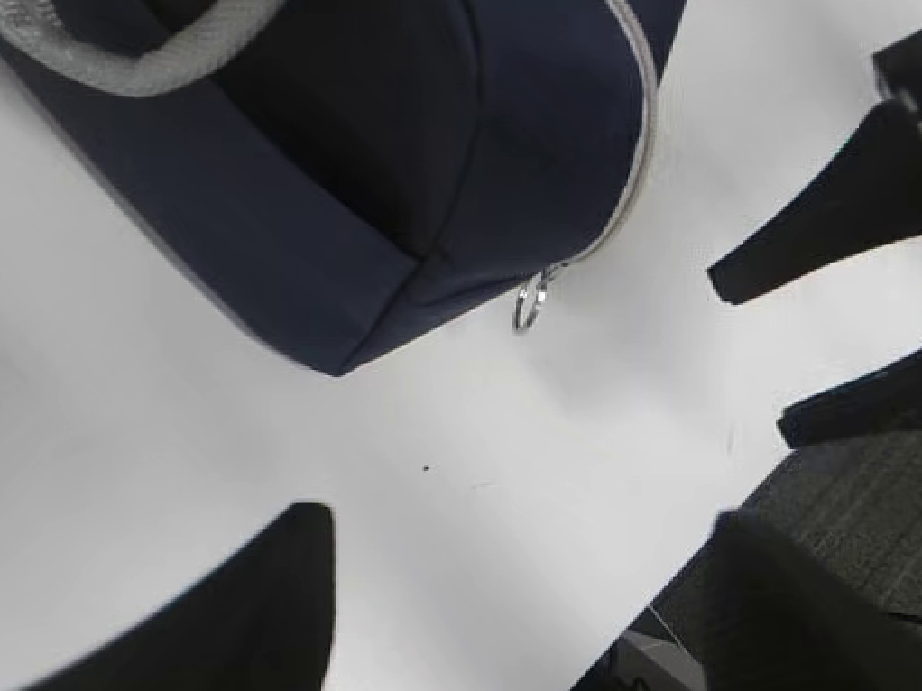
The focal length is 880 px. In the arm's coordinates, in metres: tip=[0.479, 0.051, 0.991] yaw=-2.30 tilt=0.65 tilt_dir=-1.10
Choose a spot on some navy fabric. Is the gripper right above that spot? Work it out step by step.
Navy fabric: pixel (423, 136)
Going straight down, the gripper lands at: (368, 575)
Gap right in the picture ≈ -0.008 m (as if seen from straight overhead; perspective puts the point's pixel right of the landing spot)
Gap up in the picture ≈ 0.093 m
Picture right, in the arm's axes = (cos(yaw), sin(yaw)) = (cos(-2.30), sin(-2.30)) = (-0.666, -0.746)
Picture up, in the arm's axes = (-sin(yaw), cos(yaw)) = (0.746, -0.666)
Move = gap right × picture right + gap up × picture up = -0.008 × (-0.666, -0.746) + 0.093 × (0.746, -0.666) = (0.075, -0.056) m
Goal = tip + move = (0.479, 0.051) + (0.075, -0.056) = (0.554, -0.005) m
Distance to move = √(0.075² + (-0.056)²) = 0.094 m
Lined up (within 0.02 m)? 0.094 ≥ 0.02, so no
